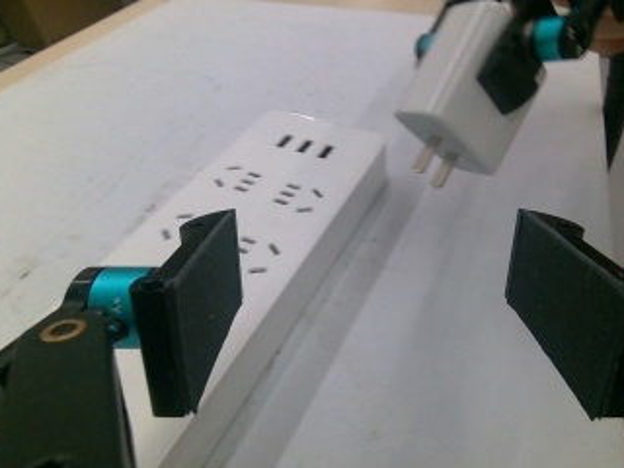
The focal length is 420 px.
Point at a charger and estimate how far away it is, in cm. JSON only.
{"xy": [447, 112], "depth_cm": 15.2}
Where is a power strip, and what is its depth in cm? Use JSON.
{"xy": [299, 176], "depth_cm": 23.2}
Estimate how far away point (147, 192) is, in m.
0.276
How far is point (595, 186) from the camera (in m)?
0.262
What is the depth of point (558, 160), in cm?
28.1
